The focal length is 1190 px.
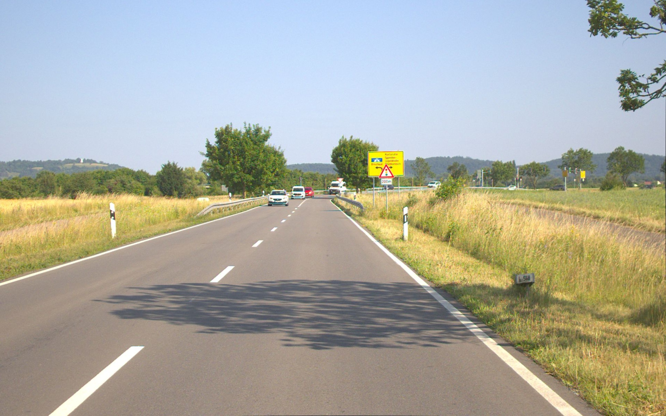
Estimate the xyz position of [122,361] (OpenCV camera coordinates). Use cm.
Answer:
(-184, 139, 1054)

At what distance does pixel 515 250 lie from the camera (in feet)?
85.1

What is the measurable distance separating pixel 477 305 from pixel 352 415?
7.53 meters

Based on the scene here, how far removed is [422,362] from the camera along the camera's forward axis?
10.5m

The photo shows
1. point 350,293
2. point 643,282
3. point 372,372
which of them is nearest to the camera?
point 372,372

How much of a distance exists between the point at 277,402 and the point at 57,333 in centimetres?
472

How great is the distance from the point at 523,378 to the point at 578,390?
0.68 m

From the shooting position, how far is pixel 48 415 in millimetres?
8062

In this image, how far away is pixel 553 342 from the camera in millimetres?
11454

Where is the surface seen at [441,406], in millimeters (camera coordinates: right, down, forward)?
(784, 1432, 8449)

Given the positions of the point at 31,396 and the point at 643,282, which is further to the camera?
the point at 643,282

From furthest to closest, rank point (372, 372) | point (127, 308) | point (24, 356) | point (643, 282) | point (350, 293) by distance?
1. point (643, 282)
2. point (350, 293)
3. point (127, 308)
4. point (24, 356)
5. point (372, 372)

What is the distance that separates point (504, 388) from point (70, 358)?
156 inches

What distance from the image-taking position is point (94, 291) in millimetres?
17553

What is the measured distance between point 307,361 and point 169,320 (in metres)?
3.48

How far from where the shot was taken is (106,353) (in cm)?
1105

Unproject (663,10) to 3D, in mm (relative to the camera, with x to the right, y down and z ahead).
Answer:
(2936, -1694, 10476)

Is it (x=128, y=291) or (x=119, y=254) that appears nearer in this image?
(x=128, y=291)

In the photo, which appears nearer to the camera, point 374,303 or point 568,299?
point 374,303

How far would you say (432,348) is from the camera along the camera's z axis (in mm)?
11402

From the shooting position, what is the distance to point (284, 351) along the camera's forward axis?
11381 millimetres

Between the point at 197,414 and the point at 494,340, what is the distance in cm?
478

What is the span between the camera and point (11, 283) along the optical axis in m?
19.2
